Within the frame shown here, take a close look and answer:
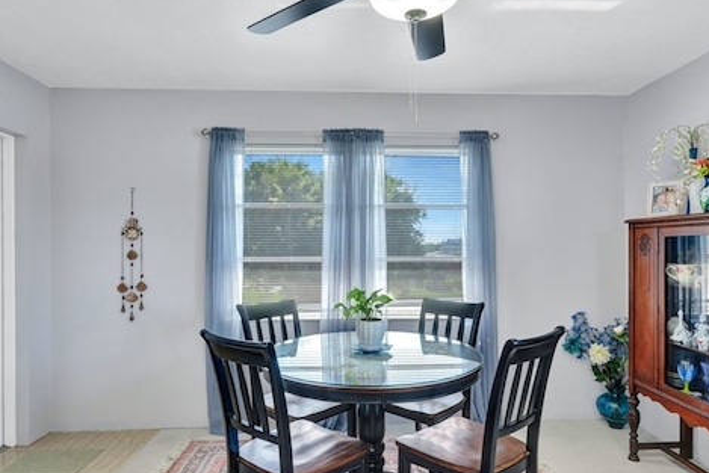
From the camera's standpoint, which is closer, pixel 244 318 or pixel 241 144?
pixel 244 318

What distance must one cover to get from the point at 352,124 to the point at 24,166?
2.32m

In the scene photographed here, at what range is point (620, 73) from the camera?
3.21 m

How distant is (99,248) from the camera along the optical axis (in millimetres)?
3521

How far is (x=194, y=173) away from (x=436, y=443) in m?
2.59

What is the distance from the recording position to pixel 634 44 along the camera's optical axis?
2.76m

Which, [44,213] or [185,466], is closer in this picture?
[185,466]

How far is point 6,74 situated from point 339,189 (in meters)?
2.27

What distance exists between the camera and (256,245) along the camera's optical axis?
11.8 ft

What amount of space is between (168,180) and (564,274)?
3.11 m

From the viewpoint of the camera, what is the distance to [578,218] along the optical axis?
3.64 m

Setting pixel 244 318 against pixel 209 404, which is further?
pixel 209 404

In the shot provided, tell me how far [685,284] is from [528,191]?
1.33 m

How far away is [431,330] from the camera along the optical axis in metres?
3.54

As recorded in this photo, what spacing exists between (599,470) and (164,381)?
3.04 meters

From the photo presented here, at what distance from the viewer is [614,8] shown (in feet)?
7.68

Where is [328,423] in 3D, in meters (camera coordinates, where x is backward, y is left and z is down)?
(-3.35, 0.19, 1.36)

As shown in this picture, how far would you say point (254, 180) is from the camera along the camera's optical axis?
11.9 feet

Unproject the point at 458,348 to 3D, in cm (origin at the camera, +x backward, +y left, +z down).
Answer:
(-256, -58, 62)

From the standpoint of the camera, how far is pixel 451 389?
6.47 ft

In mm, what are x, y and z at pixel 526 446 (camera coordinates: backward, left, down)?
(-2000, -754, 920)
